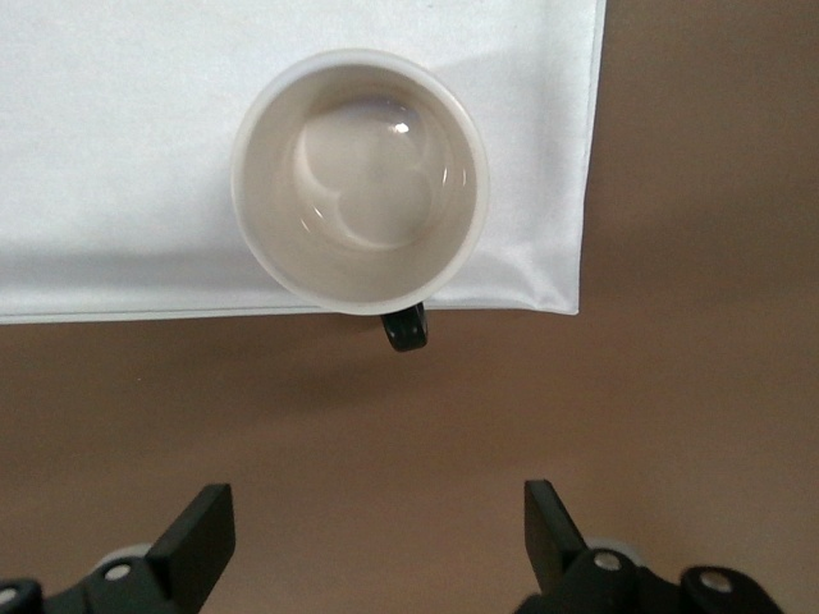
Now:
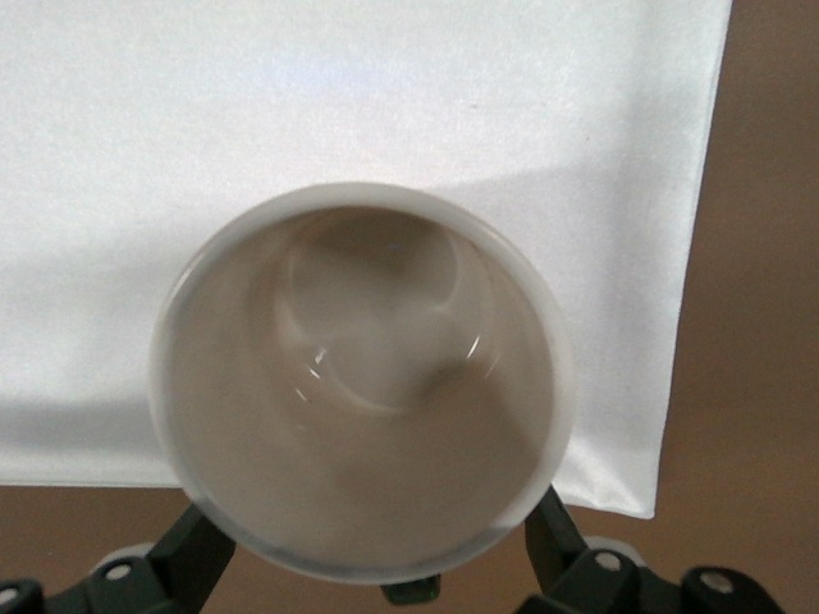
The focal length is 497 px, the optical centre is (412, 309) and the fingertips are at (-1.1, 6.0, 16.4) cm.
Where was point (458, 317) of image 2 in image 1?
[427, 172]
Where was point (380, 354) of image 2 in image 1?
[374, 199]
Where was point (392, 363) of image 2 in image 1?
[383, 205]
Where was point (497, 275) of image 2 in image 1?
[451, 133]
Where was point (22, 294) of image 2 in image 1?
[107, 174]
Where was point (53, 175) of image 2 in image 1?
[122, 78]
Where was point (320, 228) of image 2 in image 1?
[323, 105]
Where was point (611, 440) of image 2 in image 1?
[545, 256]
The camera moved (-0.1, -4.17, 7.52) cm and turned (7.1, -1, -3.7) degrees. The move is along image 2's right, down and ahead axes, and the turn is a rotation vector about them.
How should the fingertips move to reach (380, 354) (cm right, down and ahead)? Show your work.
Same point in image 1: (374, 199)
Lens distortion: small
Corrected for the turn = (374, 199) rotated by (-7.1, 1, 3.7) degrees = (388, 260)
Disparity in y = 260 - 354 = -94 px
Pixels from centre = 260 - 309 = -49 px
Depth = (focal length × move down - pixels from centre × move ahead) / disparity = (497 × (-4.17) - (-49) × 7.52) / (-94) = (-2072.49 - (-368.48)) / (-94) = -1704.01 / (-94) = 18.1 cm
Right of the camera = (x - centre x) × depth / focal length = (380 - 412) × 18.1 / 497 = -1.2 cm
Down from the camera = (y - centre y) × depth / focal length = (354 - 309) × 18.1 / 497 = 1.6 cm
Offset = (right, down, depth) - fingertips = (-1.2, 1.6, 18.1) - (-1.1, 6.0, 16.4) = (-0.1, -4.4, 1.7) cm
Between the fingers? no
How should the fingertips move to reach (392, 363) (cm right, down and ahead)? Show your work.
Same point in image 1: (383, 205)
Lens distortion: small
Corrected for the turn = (383, 205) rotated by (-7.1, 1, 3.7) degrees = (397, 267)
Disparity in y = 267 - 363 = -96 px
Pixels from centre = 267 - 309 = -42 px
Depth = (focal length × move down - pixels from centre × move ahead) / disparity = (497 × (-4.17) - (-42) × 7.52) / (-96) = (-2072.49 - (-315.84)) / (-96) = -1756.65 / (-96) = 18.3 cm
Right of the camera = (x - centre x) × depth / focal length = (392 - 412) × 18.3 / 497 = -0.7 cm
Down from the camera = (y - centre y) × depth / focal length = (363 - 309) × 18.3 / 497 = 2.0 cm
Offset = (right, down, depth) - fingertips = (-0.7, 2.0, 18.3) - (-1.1, 6.0, 16.4) = (0.4, -4.0, 1.9) cm
Between the fingers? no
